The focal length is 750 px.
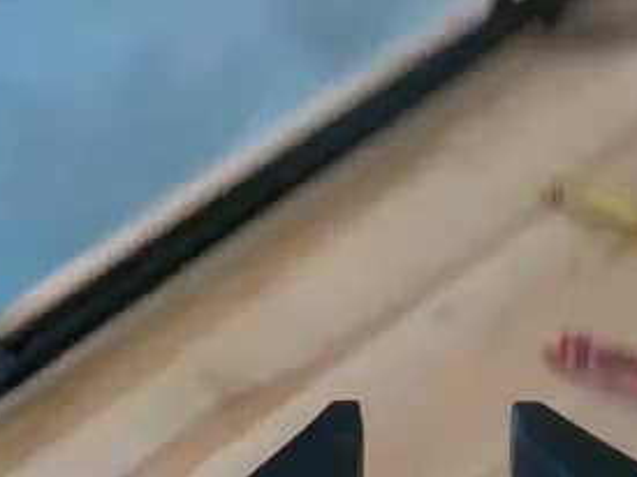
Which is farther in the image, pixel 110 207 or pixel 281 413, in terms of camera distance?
pixel 110 207

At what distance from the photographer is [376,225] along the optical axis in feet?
1.365

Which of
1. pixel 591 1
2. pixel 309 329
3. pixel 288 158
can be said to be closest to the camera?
pixel 309 329

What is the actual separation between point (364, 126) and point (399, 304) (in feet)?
0.350

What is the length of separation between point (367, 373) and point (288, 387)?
41mm

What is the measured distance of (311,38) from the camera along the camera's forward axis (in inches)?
61.90

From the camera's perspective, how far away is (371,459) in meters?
0.362

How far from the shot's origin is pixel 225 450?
0.375 m

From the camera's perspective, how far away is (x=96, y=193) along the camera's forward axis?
1.487 meters

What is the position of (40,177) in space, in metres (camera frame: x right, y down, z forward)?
(-0.538, -0.116, 1.522)

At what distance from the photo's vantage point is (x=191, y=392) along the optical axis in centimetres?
39.1

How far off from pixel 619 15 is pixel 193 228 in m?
0.283

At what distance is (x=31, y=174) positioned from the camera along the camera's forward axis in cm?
152.8

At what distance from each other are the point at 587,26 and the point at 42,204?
1251 millimetres

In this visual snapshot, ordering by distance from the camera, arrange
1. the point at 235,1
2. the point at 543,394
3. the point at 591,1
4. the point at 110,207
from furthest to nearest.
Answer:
1. the point at 235,1
2. the point at 110,207
3. the point at 591,1
4. the point at 543,394

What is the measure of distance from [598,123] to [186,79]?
1250 millimetres

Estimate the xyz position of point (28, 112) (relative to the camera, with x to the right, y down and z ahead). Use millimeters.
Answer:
(-583, -251, 1595)

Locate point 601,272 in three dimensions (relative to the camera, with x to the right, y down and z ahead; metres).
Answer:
(0.149, 0.018, 0.385)

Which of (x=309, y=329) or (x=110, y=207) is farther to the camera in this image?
(x=110, y=207)

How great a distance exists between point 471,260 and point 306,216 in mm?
95

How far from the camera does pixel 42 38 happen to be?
1.677 metres

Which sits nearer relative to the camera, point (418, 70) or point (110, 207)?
point (418, 70)

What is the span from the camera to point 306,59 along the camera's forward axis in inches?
61.05
